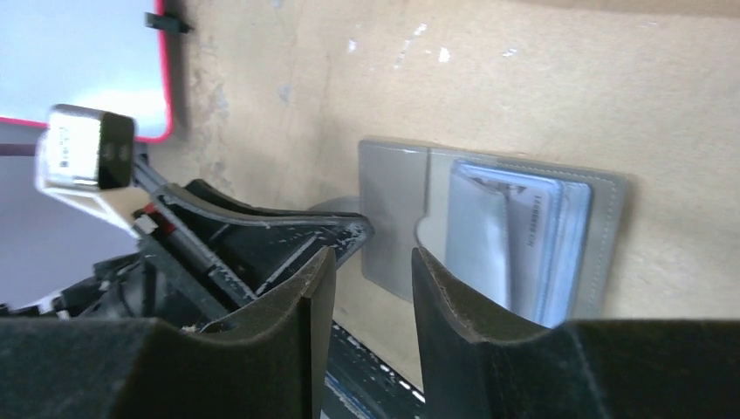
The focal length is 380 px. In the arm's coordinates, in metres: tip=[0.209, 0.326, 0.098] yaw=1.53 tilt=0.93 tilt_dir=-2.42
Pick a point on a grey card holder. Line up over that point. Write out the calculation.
Grey card holder: pixel (407, 192)
Going straight down, the gripper lands at: (480, 211)
Offset right in the picture ≈ -0.052 m
Offset up in the picture ≈ 0.003 m
Picture right, in the arm's axes = (cos(yaw), sin(yaw)) = (cos(1.53), sin(1.53)) = (0.041, 0.999)
Picture up, in the arm's axes = (-sin(yaw), cos(yaw)) = (-0.999, 0.041)
Move = offset right × picture right + offset up × picture up = -0.052 × (0.041, 0.999) + 0.003 × (-0.999, 0.041) = (-0.005, -0.052) m
Goal = tip + move = (0.209, 0.326) + (-0.005, -0.052) = (0.204, 0.274) m
Length of the move = √((-0.005)² + (-0.052)²) = 0.052 m
Lined up to begin with (within 0.02 m)? 0.052 ≥ 0.02, so no
